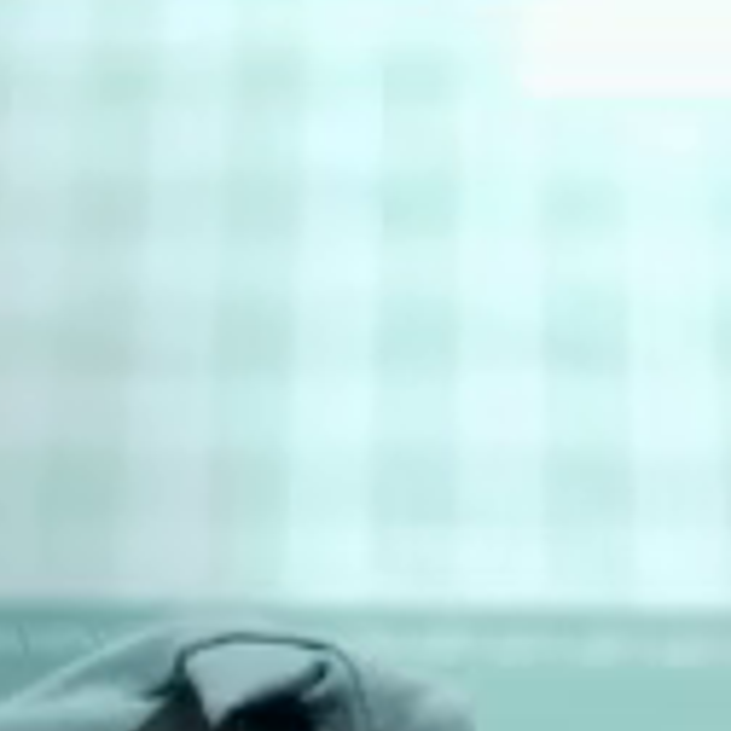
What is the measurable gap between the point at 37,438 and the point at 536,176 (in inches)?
11.20

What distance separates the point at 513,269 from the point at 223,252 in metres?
0.146

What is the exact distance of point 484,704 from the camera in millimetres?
593

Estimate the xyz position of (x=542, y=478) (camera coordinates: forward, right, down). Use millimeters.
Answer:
(636, 82, 53)

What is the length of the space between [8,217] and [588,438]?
12.48 inches

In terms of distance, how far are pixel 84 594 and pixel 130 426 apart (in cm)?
8.7

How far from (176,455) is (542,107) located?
0.864 ft

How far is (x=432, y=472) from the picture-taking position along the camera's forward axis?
0.637 m

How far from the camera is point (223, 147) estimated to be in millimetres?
708

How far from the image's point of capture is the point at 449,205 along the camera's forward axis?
27.30 inches

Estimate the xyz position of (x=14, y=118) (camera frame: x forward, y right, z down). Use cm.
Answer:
(71.2, -18.9, -13.4)

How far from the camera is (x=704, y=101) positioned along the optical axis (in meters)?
0.715

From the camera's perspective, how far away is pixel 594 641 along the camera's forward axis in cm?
60.6

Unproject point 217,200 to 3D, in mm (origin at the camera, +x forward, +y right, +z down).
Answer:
(696, -77, -86)

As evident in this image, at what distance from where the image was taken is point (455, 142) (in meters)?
0.707

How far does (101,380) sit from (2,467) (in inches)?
2.58

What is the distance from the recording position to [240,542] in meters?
0.622

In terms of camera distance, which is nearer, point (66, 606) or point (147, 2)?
point (66, 606)

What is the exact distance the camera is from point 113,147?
0.707 metres
